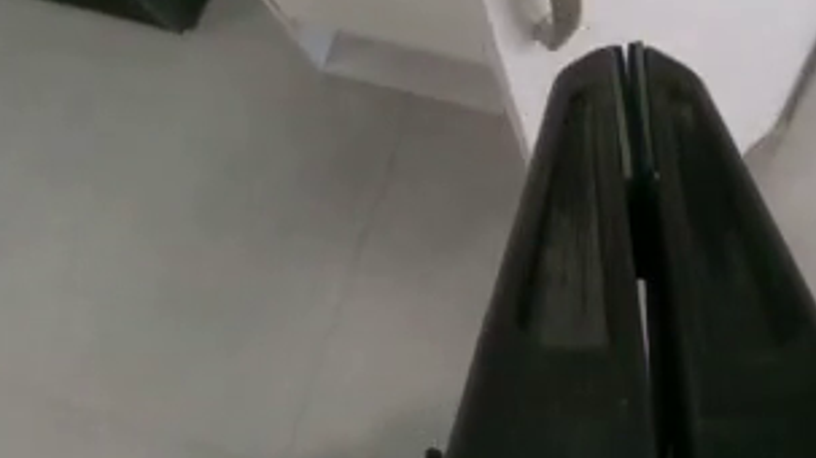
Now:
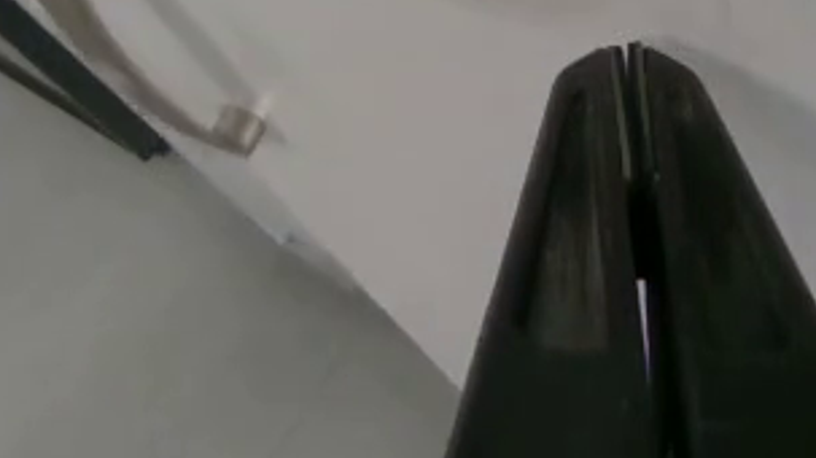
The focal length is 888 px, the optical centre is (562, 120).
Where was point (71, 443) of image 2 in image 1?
[178, 281]
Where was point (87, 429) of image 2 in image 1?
[189, 267]
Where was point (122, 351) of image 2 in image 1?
[201, 198]
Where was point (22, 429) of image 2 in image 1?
[132, 282]
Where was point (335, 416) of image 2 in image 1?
[397, 204]
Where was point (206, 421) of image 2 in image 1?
[289, 236]
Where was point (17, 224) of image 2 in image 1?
[74, 122]
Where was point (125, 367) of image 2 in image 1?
[207, 210]
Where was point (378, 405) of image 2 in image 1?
[430, 187]
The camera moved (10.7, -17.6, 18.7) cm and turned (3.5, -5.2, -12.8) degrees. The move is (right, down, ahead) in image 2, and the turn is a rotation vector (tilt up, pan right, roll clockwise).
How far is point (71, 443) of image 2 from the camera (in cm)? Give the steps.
Match in image 1: (178, 281)
Lens distortion: small
Without the rotation = (178, 281) rotated by (-3.5, 5.2, 12.8) degrees = (236, 252)
Disparity in y = 252 - 443 = -191 px
Pixels from centre = 252 - 120 = 132 px
Depth = (focal length * move down - pixels from centre * move ahead) / disparity = (888 * (-17.6) - 132 * 18.7) / (-191) = (-15628.8 - 2468.4) / (-191) = -18097.2 / (-191) = 94.7 cm
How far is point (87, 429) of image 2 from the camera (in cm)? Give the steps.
Match in image 1: (189, 267)
Lens distortion: small
Without the rotation = (189, 267) rotated by (-3.5, 5.2, 12.8) degrees = (249, 241)
Disparity in y = 241 - 429 = -188 px
Pixels from centre = 241 - 120 = 121 px
Depth = (focal length * move down - pixels from centre * move ahead) / disparity = (888 * (-17.6) - 121 * 18.7) / (-188) = (-15628.8 - 2262.7) / (-188) = -17891.5 / (-188) = 95.2 cm
